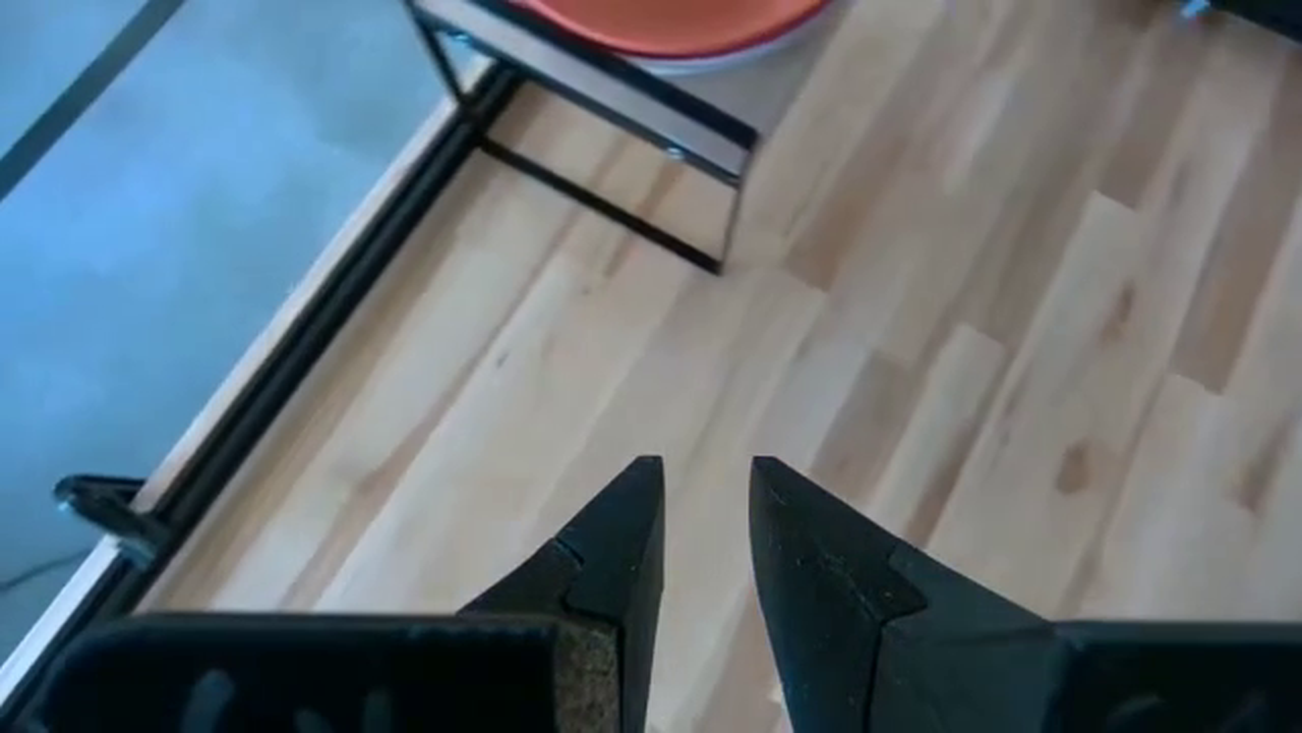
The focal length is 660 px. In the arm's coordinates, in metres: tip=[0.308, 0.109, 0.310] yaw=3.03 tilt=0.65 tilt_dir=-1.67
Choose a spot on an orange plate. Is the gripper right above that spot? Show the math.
Orange plate: pixel (666, 31)
Spot straight below the gripper: (679, 551)
Gap right in the picture ~ -0.007 m
Gap up in the picture ~ 0.218 m
Picture right, in the arm's axes = (cos(yaw), sin(yaw)) = (cos(3.03), sin(3.03)) = (-0.994, 0.111)
Picture up, in the arm's axes = (-sin(yaw), cos(yaw)) = (-0.111, -0.994)
Move = gap right * picture right + gap up * picture up = -0.007 * (-0.994, 0.111) + 0.218 * (-0.111, -0.994) = (-0.017, -0.217) m
New position = tip + move = (0.308, 0.109) + (-0.017, -0.217) = (0.291, -0.108) m
Length of the move = sqrt((-0.017)**2 + (-0.217)**2) = 0.218 m
Lined up (within 0.02 m)? 0.218 >= 0.02, so no
